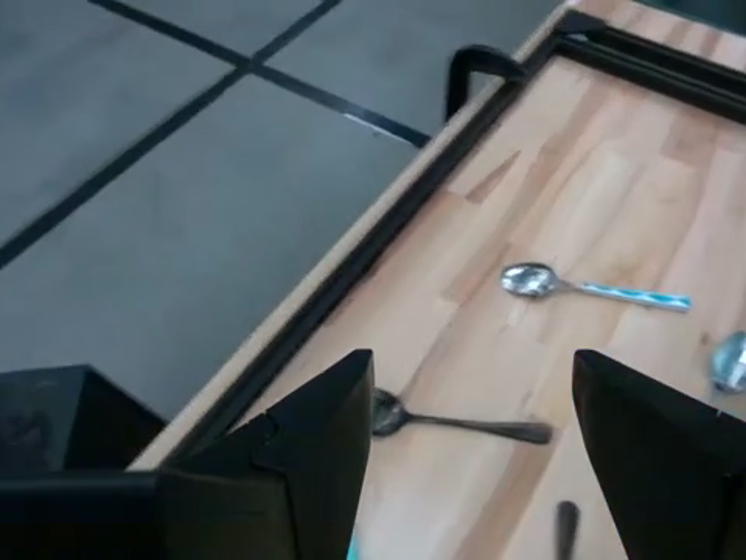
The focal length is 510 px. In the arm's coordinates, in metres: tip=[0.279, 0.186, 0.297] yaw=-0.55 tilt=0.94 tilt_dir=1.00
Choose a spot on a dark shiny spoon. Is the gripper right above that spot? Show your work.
Dark shiny spoon: pixel (389, 414)
Spot straight below the gripper: (433, 548)
Error right in the image ≈ -0.035 m
Error up in the image ≈ 0.093 m
Image right, in the arm's axes = (cos(yaw), sin(yaw)) = (cos(-0.55), sin(-0.55)) = (0.853, -0.523)
Image up, in the arm's axes = (-sin(yaw), cos(yaw)) = (0.523, 0.853)
Move = error right × image right + error up × image up = -0.035 × (0.853, -0.523) + 0.093 × (0.523, 0.853) = (0.019, 0.098) m
New position = tip + move = (0.279, 0.186) + (0.019, 0.098) = (0.298, 0.284) m
Distance to move = √(0.019² + 0.098²) = 0.100 m
Lined up (within 0.02 m)? 0.100 ≥ 0.02, so no
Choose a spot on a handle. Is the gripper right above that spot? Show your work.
Handle: pixel (532, 433)
Spot straight below the gripper: (433, 548)
Error right in the image ≈ 0.079 m
Error up in the image ≈ 0.083 m
Image right, in the arm's axes = (cos(yaw), sin(yaw)) = (cos(-0.55), sin(-0.55)) = (0.853, -0.523)
Image up, in the arm's axes = (-sin(yaw), cos(yaw)) = (0.523, 0.853)
Move = error right × image right + error up × image up = 0.079 × (0.853, -0.523) + 0.083 × (0.523, 0.853) = (0.111, 0.029) m
New position = tip + move = (0.279, 0.186) + (0.111, 0.029) = (0.390, 0.215) m
Distance to move = √(0.111² + 0.029²) = 0.115 m
Lined up (within 0.02 m)? 0.115 ≥ 0.02, so no
